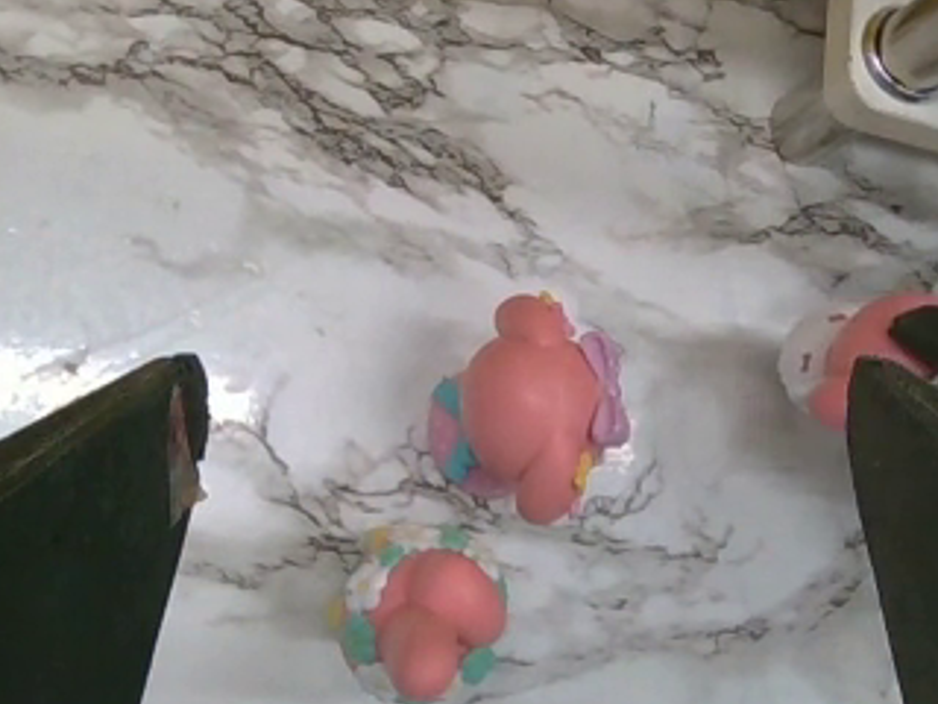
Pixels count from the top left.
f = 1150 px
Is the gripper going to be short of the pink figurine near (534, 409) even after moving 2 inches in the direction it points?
Yes
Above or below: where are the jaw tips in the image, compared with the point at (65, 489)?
Above
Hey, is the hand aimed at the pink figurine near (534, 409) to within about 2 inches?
No
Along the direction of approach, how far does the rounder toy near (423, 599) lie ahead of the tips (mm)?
26
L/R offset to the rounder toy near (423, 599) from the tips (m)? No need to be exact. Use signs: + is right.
-0.03
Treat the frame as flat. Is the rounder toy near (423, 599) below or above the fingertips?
Below
